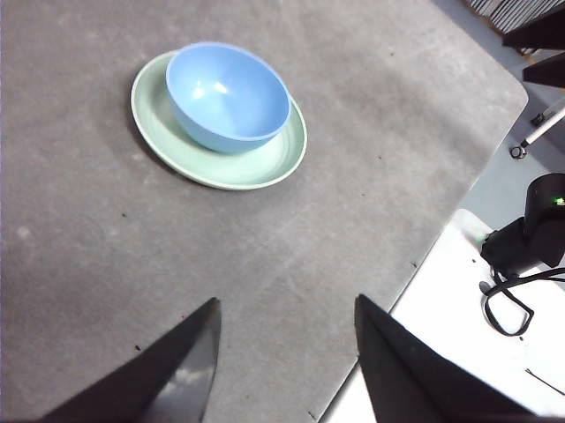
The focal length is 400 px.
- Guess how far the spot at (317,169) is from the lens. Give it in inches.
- It's 19.8 in away.
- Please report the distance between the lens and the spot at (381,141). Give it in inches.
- Somewhere near 22.9 in.
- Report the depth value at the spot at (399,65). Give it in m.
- The camera is 0.709 m from the spot at (399,65).
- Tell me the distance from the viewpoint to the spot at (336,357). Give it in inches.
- I'd estimate 15.2 in.
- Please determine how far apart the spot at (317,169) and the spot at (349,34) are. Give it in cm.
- Close to 32.7 cm.
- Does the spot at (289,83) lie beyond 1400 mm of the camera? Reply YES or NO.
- NO
